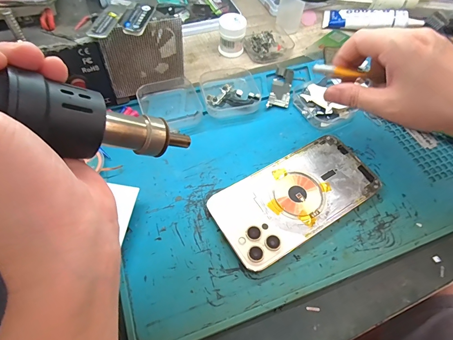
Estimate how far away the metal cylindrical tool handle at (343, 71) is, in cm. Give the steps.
Edge pixels: (312, 67), (365, 76)
Real size parallel to the image plane: about 5.0 cm
Apparent size = sqrt((365 - 312)^2 + (76 - 67)^2) = 54 px
Focal length: about 290 px
Depth = focal length * real size / apparent size = 290 * 5.0 / 54 = 26.9 cm
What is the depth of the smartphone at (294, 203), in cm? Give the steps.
Edge pixels: (226, 239), (355, 155)
Real size parallel to the image plane: about 14.5 cm
Apparent size = sqrt((355 - 226)^2 + (239 - 155)^2) = 154 px
Depth = focal length * real size / apparent size = 290 * 14.5 / 154 = 27.3 cm
